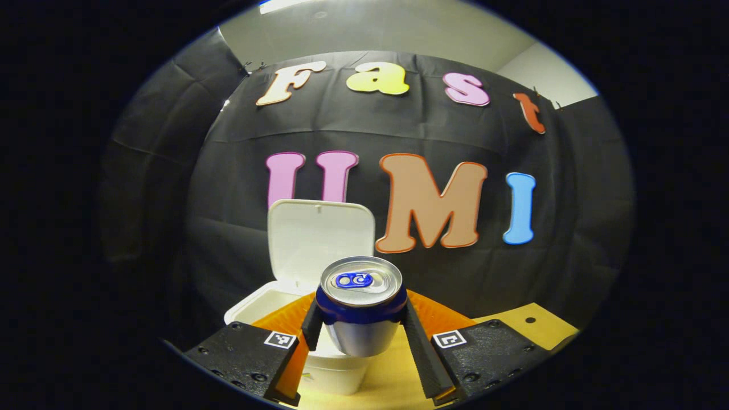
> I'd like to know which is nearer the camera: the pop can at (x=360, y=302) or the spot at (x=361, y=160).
Of the pop can at (x=360, y=302) and the spot at (x=361, y=160), the shallower in depth is the pop can at (x=360, y=302).
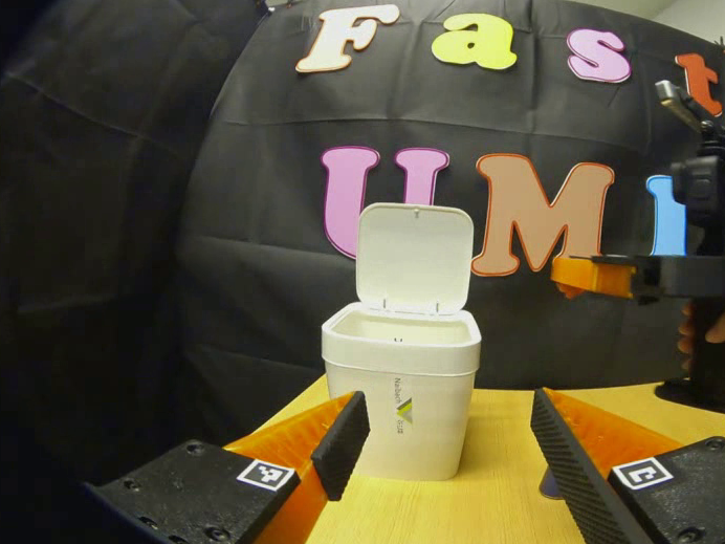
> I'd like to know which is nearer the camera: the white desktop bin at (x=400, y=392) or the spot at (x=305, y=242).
Of the white desktop bin at (x=400, y=392) and the spot at (x=305, y=242), the shallower in depth is the white desktop bin at (x=400, y=392).
